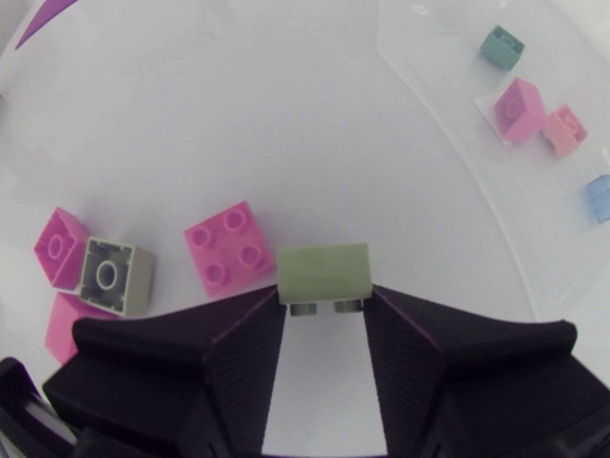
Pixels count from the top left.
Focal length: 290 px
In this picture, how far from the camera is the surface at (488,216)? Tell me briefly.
Approximately 14cm.
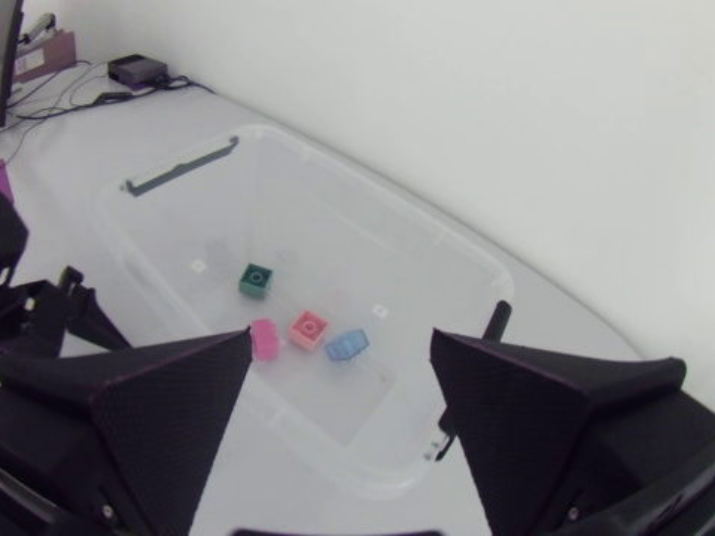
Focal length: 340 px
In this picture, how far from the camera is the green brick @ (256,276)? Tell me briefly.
Approximately 38cm.
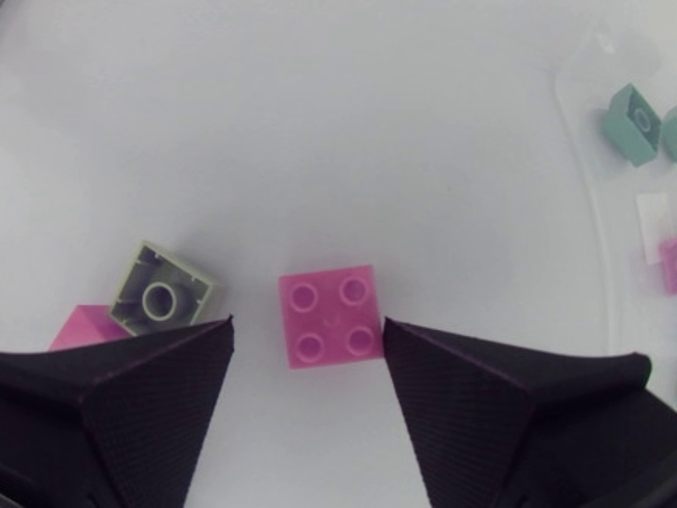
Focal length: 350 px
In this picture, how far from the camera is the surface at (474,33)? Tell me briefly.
Approximately 15cm.
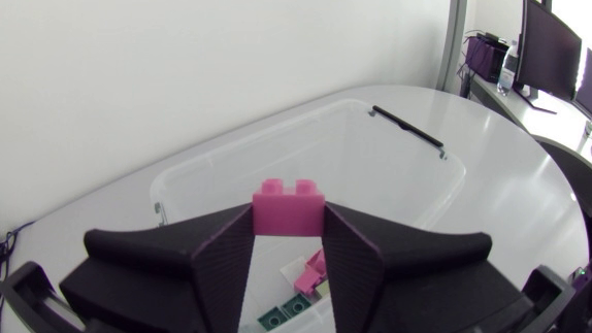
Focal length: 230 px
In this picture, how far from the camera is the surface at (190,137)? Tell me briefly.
Approximately 52cm.
